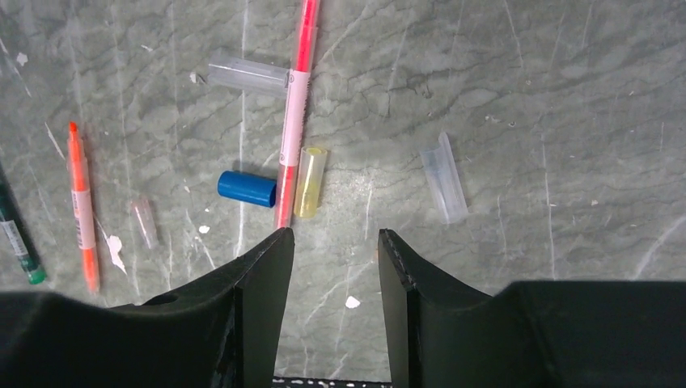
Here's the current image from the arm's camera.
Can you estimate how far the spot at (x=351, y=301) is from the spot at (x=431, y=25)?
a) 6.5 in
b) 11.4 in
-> a
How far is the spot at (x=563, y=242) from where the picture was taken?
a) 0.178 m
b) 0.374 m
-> a
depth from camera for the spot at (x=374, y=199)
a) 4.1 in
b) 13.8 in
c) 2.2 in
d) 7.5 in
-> d
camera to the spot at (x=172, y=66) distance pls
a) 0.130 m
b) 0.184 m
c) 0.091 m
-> b
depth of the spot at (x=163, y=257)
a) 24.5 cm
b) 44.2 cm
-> a
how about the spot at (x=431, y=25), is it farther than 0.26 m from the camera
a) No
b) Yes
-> a
